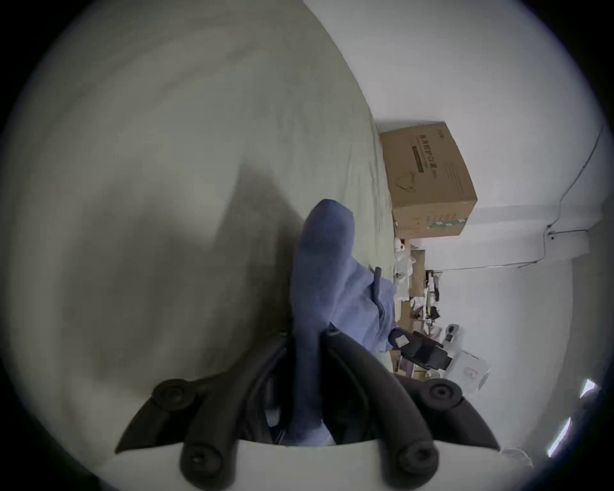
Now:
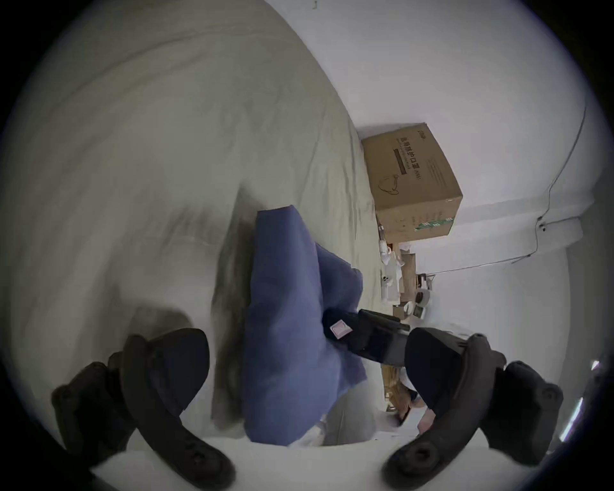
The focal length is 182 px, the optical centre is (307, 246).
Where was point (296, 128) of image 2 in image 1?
[336, 133]
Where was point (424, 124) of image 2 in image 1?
[443, 123]
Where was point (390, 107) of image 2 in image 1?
[411, 103]
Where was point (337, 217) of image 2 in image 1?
[366, 221]
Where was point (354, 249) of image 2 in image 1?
[377, 250]
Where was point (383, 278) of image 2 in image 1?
[395, 275]
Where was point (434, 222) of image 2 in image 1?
[447, 222]
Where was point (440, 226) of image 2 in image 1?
[452, 226]
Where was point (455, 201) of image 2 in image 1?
[469, 204]
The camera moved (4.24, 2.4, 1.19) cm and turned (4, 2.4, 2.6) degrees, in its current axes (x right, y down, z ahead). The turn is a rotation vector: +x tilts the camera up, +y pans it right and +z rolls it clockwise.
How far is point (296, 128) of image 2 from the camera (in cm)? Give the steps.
Same point in image 1: (336, 133)
Lens distortion: too large to triangulate
Estimated depth ≈ 24.3 cm
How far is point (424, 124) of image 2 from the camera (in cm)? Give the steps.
Same point in image 1: (443, 123)
Lens distortion: too large to triangulate
Estimated depth ≈ 86.6 cm
